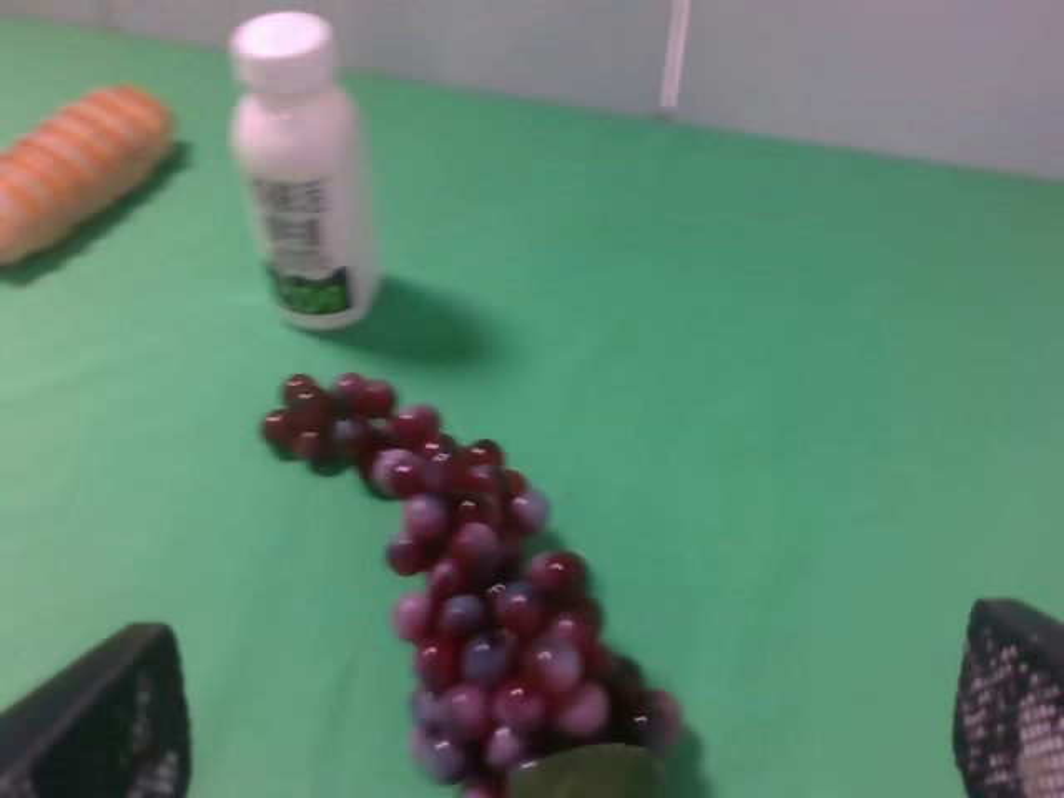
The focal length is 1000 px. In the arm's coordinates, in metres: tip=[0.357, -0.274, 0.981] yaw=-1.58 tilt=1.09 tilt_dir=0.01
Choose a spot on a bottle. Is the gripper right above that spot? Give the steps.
Bottle: pixel (296, 132)
Spot straight below the gripper: below the image
Offset right in the image ≈ -0.107 m
Offset up in the image ≈ 0.312 m
Image right, in the arm's axes = (cos(yaw), sin(yaw)) = (cos(-1.58), sin(-1.58)) = (-0.009, -1.000)
Image up, in the arm's axes = (-sin(yaw), cos(yaw)) = (1.000, -0.009)
Move = offset right * image right + offset up * image up = -0.107 * (-0.009, -1.000) + 0.312 * (1.000, -0.009) = (0.313, 0.104) m
New position = tip + move = (0.357, -0.274) + (0.313, 0.104) = (0.670, -0.170) m
Length of the move = sqrt(0.313^2 + 0.104^2) = 0.330 m
Lined up (within 0.02 m)? 0.330 >= 0.02, so no
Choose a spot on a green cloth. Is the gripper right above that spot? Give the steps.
Green cloth: pixel (770, 364)
Spot straight below the gripper: below the image
Offset right in the image ≈ 0.111 m
Offset up in the image ≈ 0.295 m
Image right, in the arm's axes = (cos(yaw), sin(yaw)) = (cos(-1.58), sin(-1.58)) = (-0.009, -1.000)
Image up, in the arm's axes = (-sin(yaw), cos(yaw)) = (1.000, -0.009)
Move = offset right * image right + offset up * image up = 0.111 * (-0.009, -1.000) + 0.295 * (1.000, -0.009) = (0.294, -0.114) m
New position = tip + move = (0.357, -0.274) + (0.294, -0.114) = (0.651, -0.388) m
Length of the move = sqrt(0.294^2 + (-0.114)^2) = 0.315 m
Lined up (within 0.02 m)? 0.315 >= 0.02, so no
